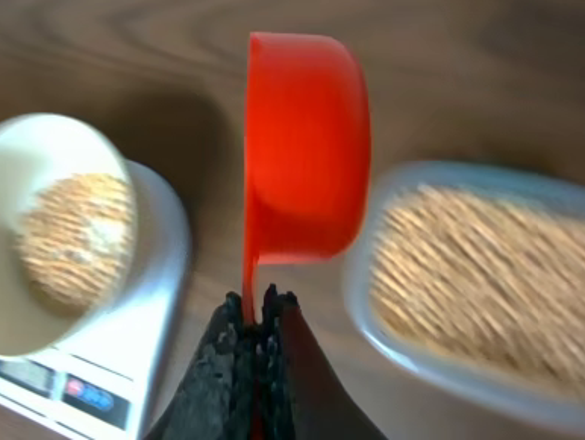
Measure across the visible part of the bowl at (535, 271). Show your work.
Real size ≈ 12.7 cm
Edge pixels: (490, 408), (566, 182)
Size in pixels = √((566 - 490)² + (408 - 182)²) = 238 px
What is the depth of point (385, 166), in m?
0.37
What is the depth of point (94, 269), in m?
0.38
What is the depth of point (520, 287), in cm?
27.8
